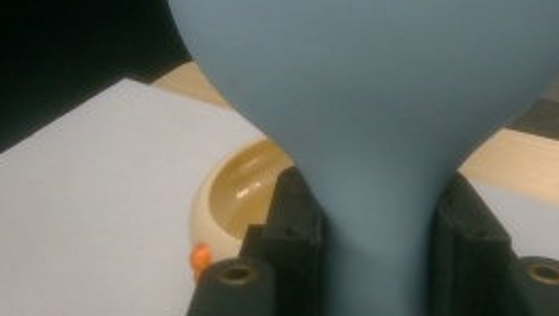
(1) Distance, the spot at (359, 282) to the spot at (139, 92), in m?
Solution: about 0.503 metres
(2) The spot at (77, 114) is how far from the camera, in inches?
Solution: about 21.0 inches
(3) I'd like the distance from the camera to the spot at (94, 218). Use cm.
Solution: about 38.5 centimetres
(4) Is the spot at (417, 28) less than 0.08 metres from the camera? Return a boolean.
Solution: true
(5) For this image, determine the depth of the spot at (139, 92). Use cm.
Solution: about 54.7 centimetres
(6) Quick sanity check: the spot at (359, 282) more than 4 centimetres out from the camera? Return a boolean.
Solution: true
